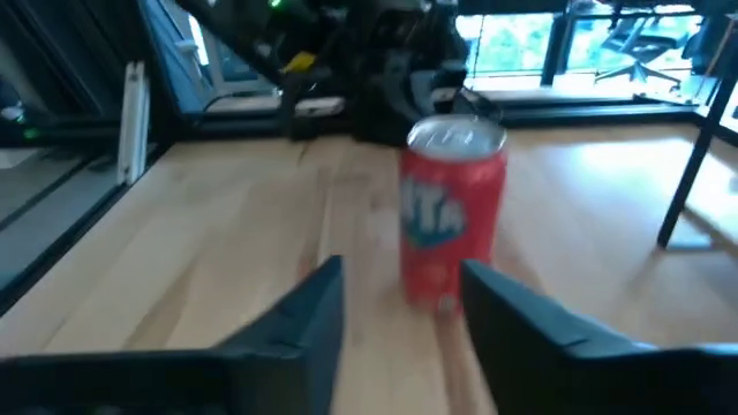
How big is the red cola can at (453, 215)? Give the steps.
Actual size ≈ 13.2 cm
Endpoints: (453, 115), (453, 310)
Apparent size = 310 - 115 = 195 px
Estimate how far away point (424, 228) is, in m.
0.223
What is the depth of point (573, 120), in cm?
52.0
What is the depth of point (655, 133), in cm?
49.8
